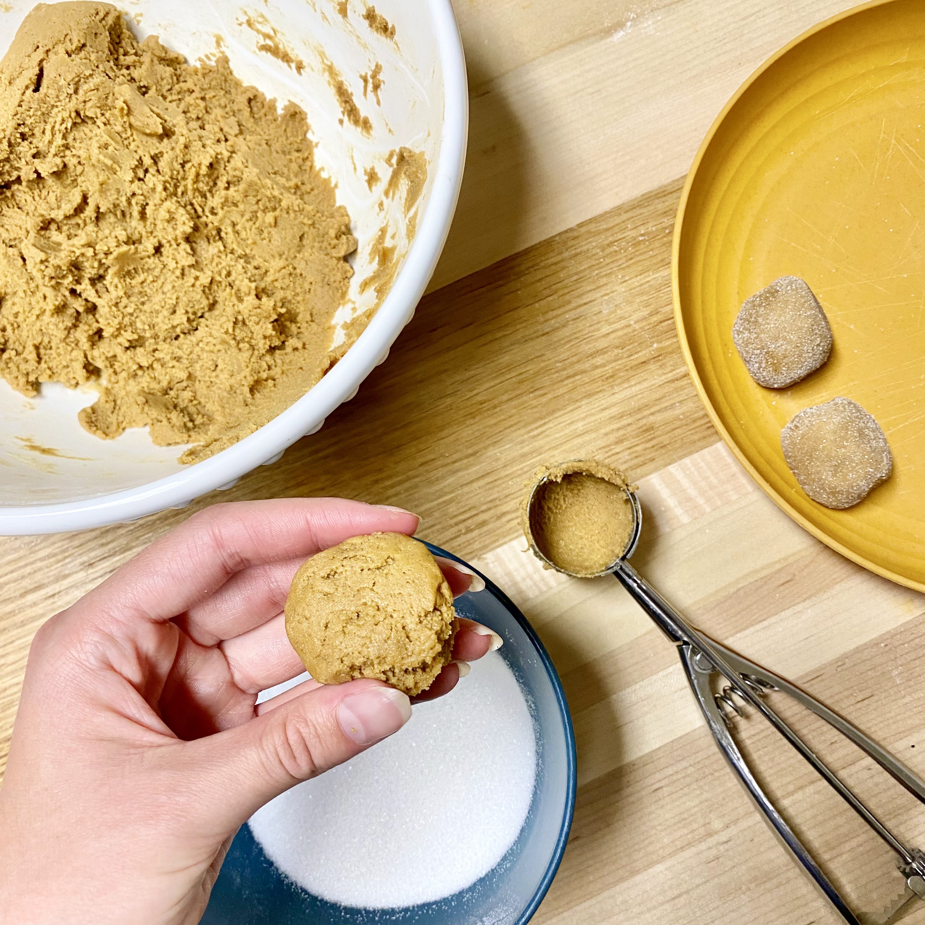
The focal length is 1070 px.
**Question:** Not the length, the width: how wide is the ball of cookie dough @ x=373, y=612 in millimetres? Digits only.
**Answer:** 38

**Question:** Checking: how far is the metal spring on scoop @ x=732, y=690 from my camera right now in millimetres? Digits only.
**Answer:** 312

